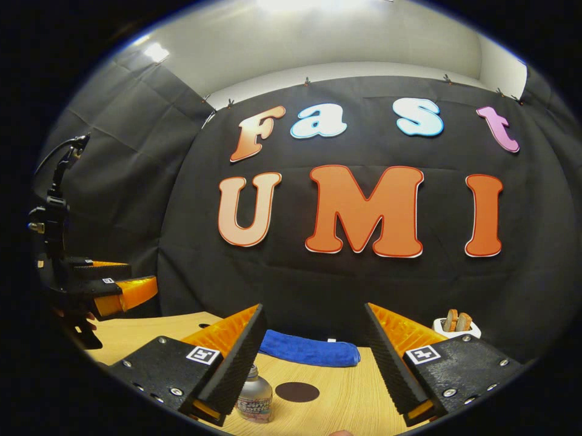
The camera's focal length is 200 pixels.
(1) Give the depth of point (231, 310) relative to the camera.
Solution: About 695 mm.
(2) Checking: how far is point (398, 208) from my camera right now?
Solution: About 519 mm.
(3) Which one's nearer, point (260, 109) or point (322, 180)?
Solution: Point (322, 180).
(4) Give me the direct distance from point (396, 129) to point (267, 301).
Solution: About 809 mm.
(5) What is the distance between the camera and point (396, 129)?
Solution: About 545 mm.
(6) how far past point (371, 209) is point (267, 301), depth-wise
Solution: About 91 mm.
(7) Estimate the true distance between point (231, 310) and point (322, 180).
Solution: About 652 mm.
